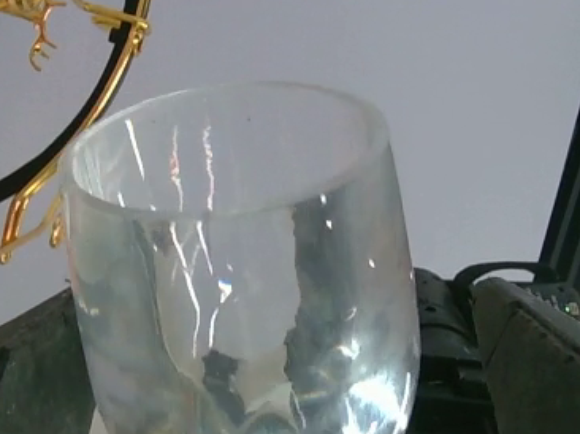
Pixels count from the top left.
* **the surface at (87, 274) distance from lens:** 4.1 inches
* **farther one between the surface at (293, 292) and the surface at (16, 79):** the surface at (16, 79)
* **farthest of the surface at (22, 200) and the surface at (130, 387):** the surface at (22, 200)
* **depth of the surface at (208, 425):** 4.2 inches
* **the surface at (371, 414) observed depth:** 4.6 inches
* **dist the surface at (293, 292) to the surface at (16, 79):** 33.5 inches
